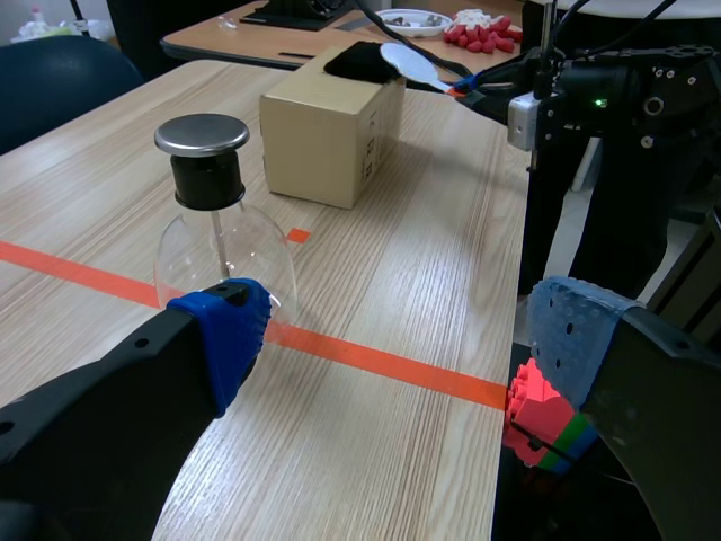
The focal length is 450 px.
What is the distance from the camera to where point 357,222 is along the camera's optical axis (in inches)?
17.53

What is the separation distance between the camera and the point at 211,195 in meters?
0.249

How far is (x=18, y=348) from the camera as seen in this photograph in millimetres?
317

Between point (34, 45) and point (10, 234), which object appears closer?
point (10, 234)

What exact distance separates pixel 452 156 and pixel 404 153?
0.196 feet

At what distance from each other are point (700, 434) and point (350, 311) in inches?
11.45

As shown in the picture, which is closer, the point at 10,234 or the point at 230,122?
the point at 230,122

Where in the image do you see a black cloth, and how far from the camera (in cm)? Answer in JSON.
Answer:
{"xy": [358, 59], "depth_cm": 45.7}

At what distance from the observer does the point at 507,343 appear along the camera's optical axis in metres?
0.338

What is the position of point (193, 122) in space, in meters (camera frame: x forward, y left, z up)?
(0.247, 0.096, 0.088)

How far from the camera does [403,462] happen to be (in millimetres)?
267

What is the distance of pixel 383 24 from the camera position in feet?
3.047

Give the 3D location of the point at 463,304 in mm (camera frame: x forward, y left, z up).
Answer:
(366, -82, -21)

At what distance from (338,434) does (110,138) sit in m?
0.502

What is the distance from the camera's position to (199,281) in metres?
0.275

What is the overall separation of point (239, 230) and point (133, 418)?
208 millimetres

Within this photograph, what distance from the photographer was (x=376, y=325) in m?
0.347

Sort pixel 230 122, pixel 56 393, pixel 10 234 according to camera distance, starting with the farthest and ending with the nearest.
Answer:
pixel 10 234, pixel 230 122, pixel 56 393
